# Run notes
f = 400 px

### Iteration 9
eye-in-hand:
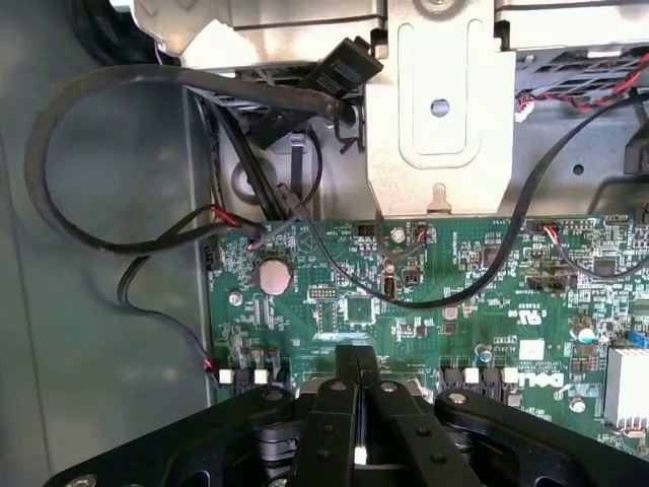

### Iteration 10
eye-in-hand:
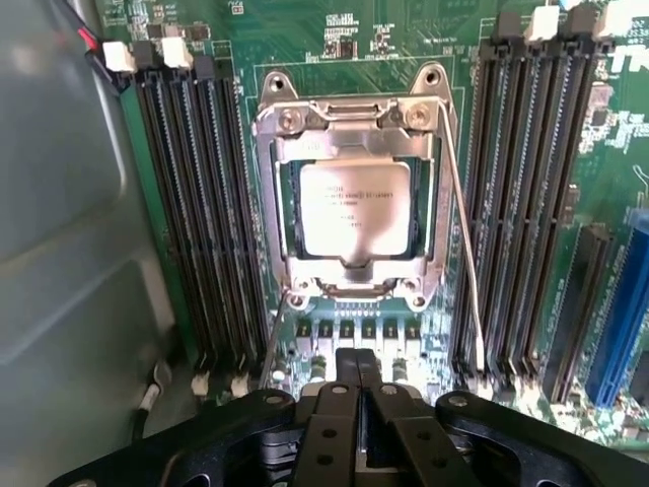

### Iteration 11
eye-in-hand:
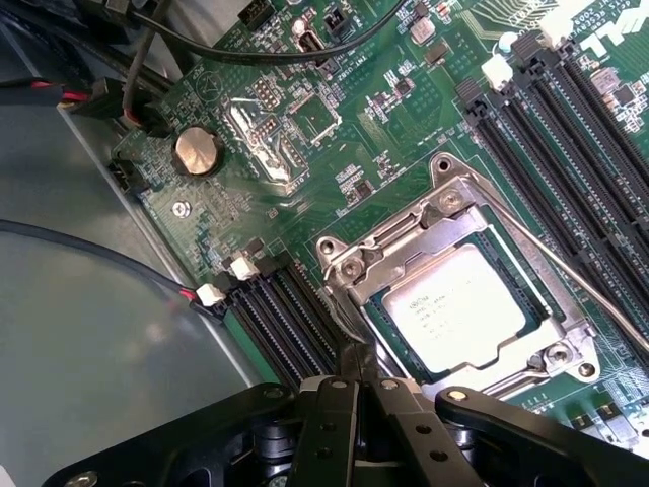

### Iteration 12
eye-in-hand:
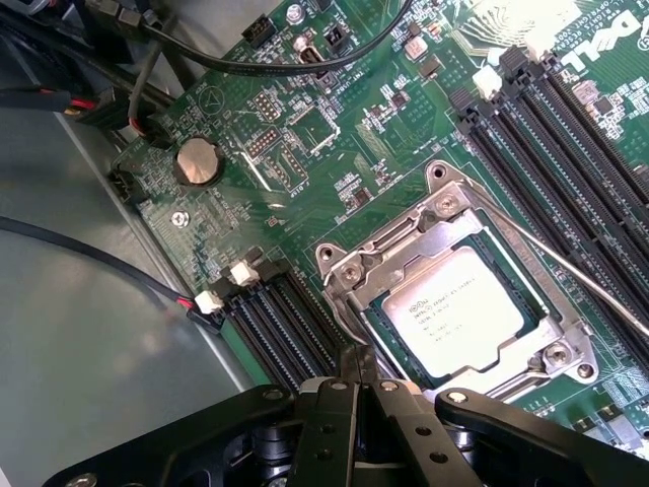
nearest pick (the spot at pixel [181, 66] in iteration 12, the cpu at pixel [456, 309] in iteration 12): the cpu at pixel [456, 309] in iteration 12
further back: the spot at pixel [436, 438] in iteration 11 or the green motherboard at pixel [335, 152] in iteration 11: the green motherboard at pixel [335, 152] in iteration 11
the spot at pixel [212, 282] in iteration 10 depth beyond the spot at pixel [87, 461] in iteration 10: 4 cm
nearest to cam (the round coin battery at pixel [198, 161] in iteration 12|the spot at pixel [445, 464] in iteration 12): the spot at pixel [445, 464] in iteration 12
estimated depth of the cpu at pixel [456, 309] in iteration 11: 15 cm
